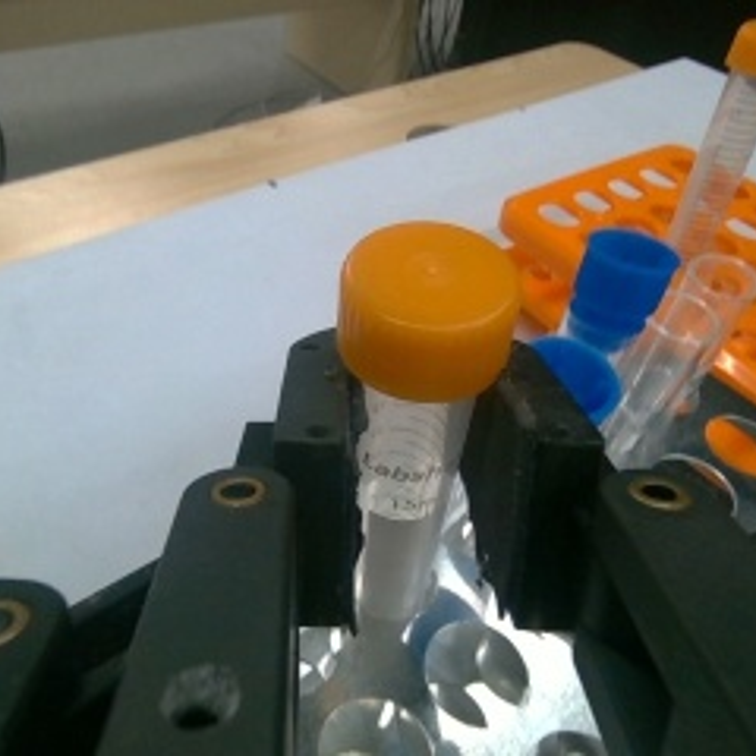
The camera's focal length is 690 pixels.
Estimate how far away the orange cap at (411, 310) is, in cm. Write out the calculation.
Real span ≈ 2.1 cm
Endpoints: (342, 305), (515, 319)
Apparent span = √((515 - 342)² + (319 - 305)²) = 174 px
Depth = focal length × real span / apparent span = 690 × 2.1 / 174 = 8.3 cm
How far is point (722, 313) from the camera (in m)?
0.133
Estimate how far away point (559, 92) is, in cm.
53.2
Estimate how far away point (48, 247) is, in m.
0.349
